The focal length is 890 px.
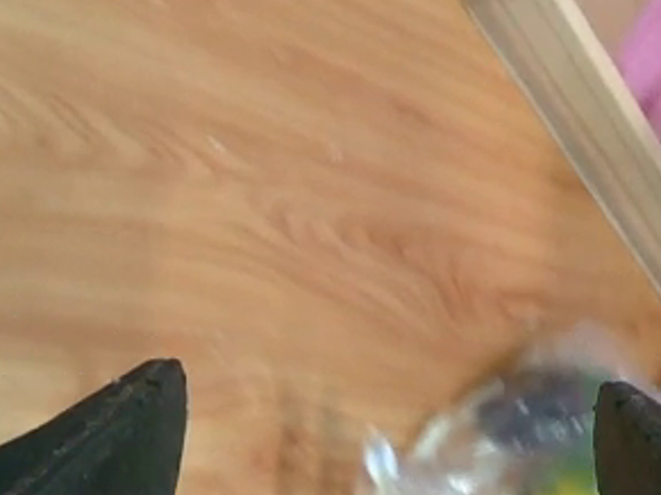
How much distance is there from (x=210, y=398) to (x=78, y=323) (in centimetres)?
6.3

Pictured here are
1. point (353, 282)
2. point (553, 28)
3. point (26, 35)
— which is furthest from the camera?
point (553, 28)

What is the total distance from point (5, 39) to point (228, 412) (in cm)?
16.2

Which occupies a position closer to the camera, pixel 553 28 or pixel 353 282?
pixel 353 282

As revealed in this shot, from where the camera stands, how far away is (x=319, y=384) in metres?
0.392

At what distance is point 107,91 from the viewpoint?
0.337 m

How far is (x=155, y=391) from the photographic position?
130 millimetres

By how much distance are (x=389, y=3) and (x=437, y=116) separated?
0.062m

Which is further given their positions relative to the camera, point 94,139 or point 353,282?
point 353,282

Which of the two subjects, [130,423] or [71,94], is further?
[71,94]

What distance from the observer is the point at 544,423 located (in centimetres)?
43.3

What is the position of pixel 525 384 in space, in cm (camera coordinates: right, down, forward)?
(9.9, 7.0, 44.2)

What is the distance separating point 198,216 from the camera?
14.14 inches

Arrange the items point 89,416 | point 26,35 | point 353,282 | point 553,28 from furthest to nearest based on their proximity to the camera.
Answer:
point 553,28
point 353,282
point 26,35
point 89,416

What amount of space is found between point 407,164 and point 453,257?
2.16 inches

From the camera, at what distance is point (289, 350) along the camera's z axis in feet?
1.258

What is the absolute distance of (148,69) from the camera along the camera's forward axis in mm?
350

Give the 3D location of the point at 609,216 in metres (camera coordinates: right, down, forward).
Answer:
(0.178, -0.019, 0.557)

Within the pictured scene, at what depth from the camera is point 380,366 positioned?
1.368 feet

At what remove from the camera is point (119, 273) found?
33.4cm

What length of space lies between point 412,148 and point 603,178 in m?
0.155

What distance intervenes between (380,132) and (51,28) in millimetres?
164

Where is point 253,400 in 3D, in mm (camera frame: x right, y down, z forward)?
(-31, 64, 368)
